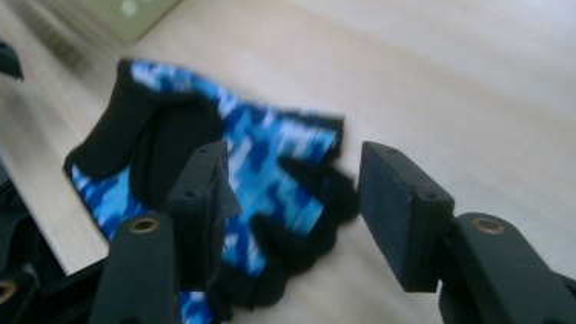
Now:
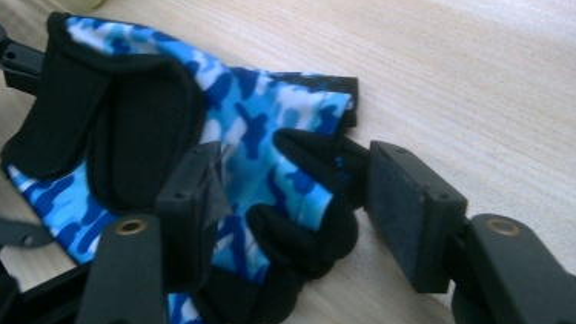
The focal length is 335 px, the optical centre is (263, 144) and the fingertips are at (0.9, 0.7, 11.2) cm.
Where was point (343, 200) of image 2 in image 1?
[329, 213]
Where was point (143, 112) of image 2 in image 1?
[176, 135]
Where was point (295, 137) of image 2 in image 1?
[292, 161]
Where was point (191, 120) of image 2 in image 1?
[210, 139]
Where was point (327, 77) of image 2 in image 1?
[319, 117]
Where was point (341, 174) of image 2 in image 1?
[328, 193]
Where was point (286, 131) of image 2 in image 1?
[286, 157]
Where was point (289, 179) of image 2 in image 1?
[291, 192]
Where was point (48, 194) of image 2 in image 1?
[98, 191]
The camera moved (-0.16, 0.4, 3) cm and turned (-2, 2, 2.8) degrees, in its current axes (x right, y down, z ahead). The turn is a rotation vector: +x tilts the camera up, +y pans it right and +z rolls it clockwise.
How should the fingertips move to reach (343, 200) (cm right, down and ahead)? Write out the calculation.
Same point in image 1: (329, 213)
Lens distortion: small
With the camera's turn undone = (329, 213) rotated by (2, -2, -2.8) degrees = (320, 198)
Disparity in x = 320 - 343 = -23 px
Pixels from centre = 320 - 263 = 57 px
Depth = (focal length · move right - pixels from centre · move ahead) / disparity = (335 · (-0.16) - 57 · 3) / (-23) = (-53.6 - 171) / (-23) = -224.6 / (-23) = 9.8 cm
Right of the camera = (x - centre x) · depth / focal length = (343 - 263) · 9.8 / 335 = 2.3 cm
Down from the camera = (y - centre y) · depth / focal length = (200 - 144) · 9.8 / 335 = 1.6 cm
From the fingertips = (right, down, depth) - fingertips = (2.3, 1.6, 9.8) - (0.9, 0.7, 11.2) = (1.4, 0.9, -1.4) cm
Between the fingers? yes
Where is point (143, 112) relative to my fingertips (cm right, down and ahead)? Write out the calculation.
Same point in image 1: (176, 135)
Lens distortion: small
With the camera's turn undone = (176, 135) rotated by (2, -2, -2.8) degrees = (163, 128)
Disparity in x = 163 - 143 = 20 px
Pixels from centre = 163 - 263 = -100 px
Depth = (focal length · move right - pixels from centre · move ahead) / disparity = (335 · (-0.16) - (-100) · 3) / 20 = (-53.6 - (-300)) / 20 = 246.4 / 20 = 12.3 cm
Right of the camera = (x - centre x) · depth / focal length = (143 - 263) · 12.3 / 335 = -4.4 cm
Down from the camera = (y - centre y) · depth / focal length = (112 - 144) · 12.3 / 335 = -1.2 cm
From the fingertips = (right, down, depth) - fingertips = (-4.4, -1.2, 12.3) - (0.9, 0.7, 11.2) = (-5.3, -1.9, 1.1) cm
Between the fingers? no
